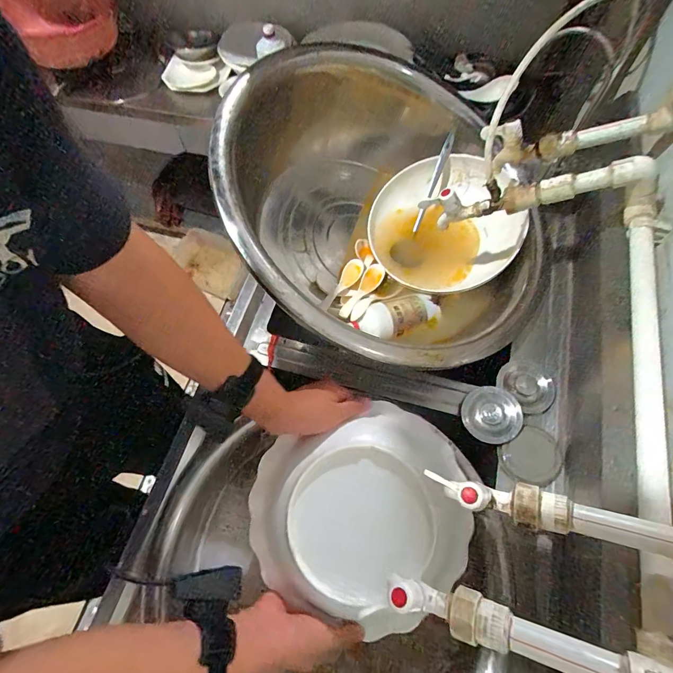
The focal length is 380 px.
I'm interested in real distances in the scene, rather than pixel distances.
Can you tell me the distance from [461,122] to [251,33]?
2.295 ft

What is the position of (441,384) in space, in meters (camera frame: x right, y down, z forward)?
(0.167, 0.076, 0.606)

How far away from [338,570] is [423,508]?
0.124 m

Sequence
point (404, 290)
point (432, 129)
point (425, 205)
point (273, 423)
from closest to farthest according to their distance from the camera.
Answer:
point (273, 423), point (425, 205), point (404, 290), point (432, 129)

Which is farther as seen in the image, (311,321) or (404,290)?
(404,290)

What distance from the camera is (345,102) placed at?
2.646 ft

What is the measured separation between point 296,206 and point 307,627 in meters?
0.693

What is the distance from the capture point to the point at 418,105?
30.40 inches

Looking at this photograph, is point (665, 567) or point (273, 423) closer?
point (665, 567)

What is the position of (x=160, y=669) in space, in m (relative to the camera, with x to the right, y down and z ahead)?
(-0.151, 0.285, 0.328)

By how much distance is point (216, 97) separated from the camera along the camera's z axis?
44.99 inches

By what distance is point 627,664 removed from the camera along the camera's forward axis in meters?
0.286

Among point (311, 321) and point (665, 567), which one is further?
point (311, 321)

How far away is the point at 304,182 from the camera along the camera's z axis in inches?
30.35

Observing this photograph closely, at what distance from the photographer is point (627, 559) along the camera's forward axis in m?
0.356

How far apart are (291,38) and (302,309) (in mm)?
845

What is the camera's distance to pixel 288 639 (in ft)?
1.389

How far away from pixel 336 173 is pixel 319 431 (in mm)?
642

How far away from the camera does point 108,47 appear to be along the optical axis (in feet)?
3.618

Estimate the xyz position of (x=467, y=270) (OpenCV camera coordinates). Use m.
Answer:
(0.251, -0.127, 0.735)

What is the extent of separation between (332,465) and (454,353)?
234 millimetres

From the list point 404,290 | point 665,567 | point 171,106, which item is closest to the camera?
point 665,567

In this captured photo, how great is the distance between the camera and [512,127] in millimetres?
583
